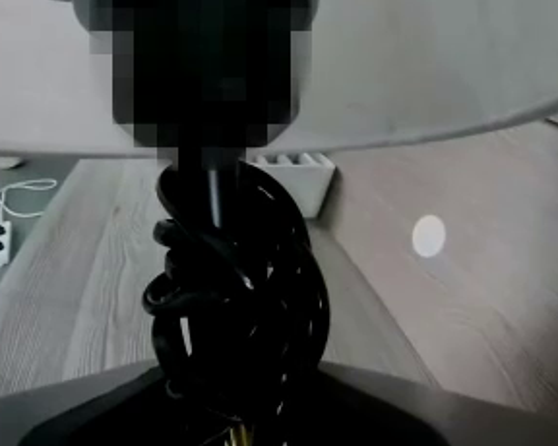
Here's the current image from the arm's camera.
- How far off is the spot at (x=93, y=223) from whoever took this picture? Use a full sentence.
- From the viewpoint of this photo, the spot at (x=93, y=223) is 36.8 centimeters away.
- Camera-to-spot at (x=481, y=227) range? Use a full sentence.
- Seen from the camera, the spot at (x=481, y=227) lies at a depth of 27.7 centimeters.
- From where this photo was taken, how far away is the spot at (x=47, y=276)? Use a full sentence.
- The camera is separated from the spot at (x=47, y=276) by 26.9 centimeters.
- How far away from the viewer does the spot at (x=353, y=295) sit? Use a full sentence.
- The estimated depth of the spot at (x=353, y=295) from the camera is 39.6 centimeters.
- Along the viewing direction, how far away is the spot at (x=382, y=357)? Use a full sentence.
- In this image, the depth of the spot at (x=382, y=357) is roughly 31.1 centimeters.
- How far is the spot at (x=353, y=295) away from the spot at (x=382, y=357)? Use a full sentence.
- The spot at (x=353, y=295) and the spot at (x=382, y=357) sit about 10.1 centimeters from each other.
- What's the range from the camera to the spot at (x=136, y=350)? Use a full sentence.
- Along the camera's viewing axis, the spot at (x=136, y=350) is 23.9 centimeters out.
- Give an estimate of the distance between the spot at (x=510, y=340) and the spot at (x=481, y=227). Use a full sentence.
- A straight line from the spot at (x=510, y=340) to the spot at (x=481, y=227) would be 11.4 centimeters long.
